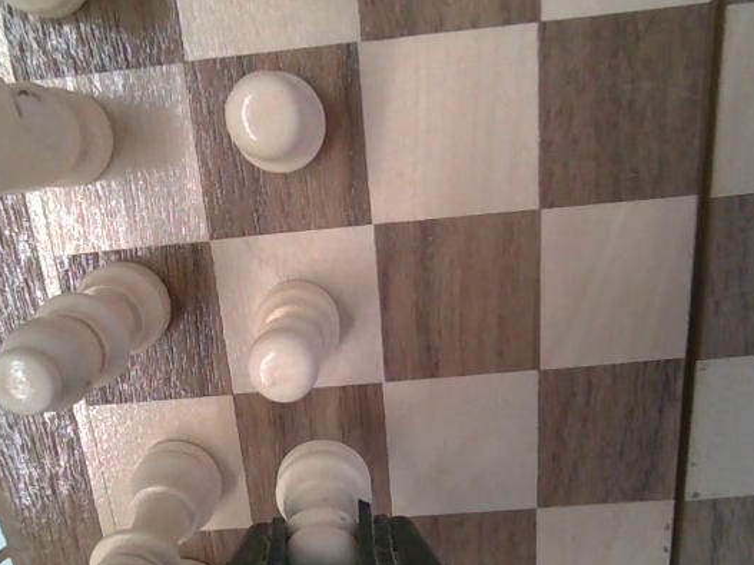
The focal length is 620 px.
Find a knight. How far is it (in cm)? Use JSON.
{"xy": [5, 130], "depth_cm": 8.0}
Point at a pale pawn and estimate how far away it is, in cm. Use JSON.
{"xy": [322, 495], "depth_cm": 9.5}
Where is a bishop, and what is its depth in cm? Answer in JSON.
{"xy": [76, 346], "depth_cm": 8.4}
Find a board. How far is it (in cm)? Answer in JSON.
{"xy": [598, 288], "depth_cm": 11.3}
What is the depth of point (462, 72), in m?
0.10
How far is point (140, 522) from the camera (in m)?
0.11
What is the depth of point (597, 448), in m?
0.12
